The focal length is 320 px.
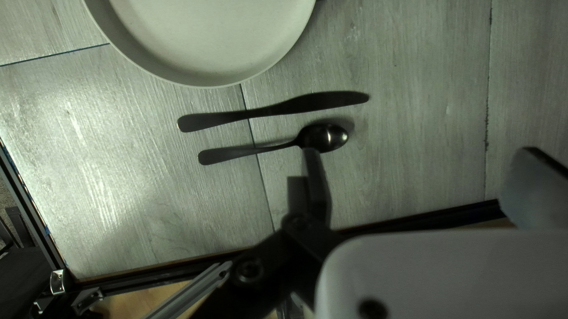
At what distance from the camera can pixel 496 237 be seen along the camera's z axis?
8.2 cm

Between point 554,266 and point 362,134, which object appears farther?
point 362,134

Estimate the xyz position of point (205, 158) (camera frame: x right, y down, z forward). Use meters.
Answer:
(-0.105, -0.001, 0.429)

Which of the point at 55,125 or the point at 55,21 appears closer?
the point at 55,21

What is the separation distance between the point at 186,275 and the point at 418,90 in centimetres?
40.8

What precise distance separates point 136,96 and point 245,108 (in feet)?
0.44

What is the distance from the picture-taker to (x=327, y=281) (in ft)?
0.25

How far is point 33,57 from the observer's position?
37.2cm

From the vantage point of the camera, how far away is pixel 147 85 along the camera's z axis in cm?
39.1

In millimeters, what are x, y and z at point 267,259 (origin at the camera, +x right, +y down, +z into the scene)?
(-5, 31, 102)

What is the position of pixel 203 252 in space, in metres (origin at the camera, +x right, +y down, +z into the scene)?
(-0.119, 0.138, 0.481)

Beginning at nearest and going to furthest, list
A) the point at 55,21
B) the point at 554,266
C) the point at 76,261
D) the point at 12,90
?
the point at 554,266 < the point at 55,21 < the point at 12,90 < the point at 76,261

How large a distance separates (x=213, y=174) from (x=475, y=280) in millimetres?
391

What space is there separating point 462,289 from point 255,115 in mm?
358

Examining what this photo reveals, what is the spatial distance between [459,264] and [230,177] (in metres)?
0.38

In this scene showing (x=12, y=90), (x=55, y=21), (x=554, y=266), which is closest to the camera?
(x=554, y=266)

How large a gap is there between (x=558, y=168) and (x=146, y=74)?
39.0 cm

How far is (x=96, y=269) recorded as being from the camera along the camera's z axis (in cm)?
48.1

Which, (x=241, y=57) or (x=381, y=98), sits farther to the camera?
(x=381, y=98)

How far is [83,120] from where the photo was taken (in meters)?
0.40

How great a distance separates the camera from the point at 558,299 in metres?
0.07

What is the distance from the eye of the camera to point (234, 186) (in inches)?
17.55

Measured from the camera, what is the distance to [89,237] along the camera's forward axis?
18.17 inches
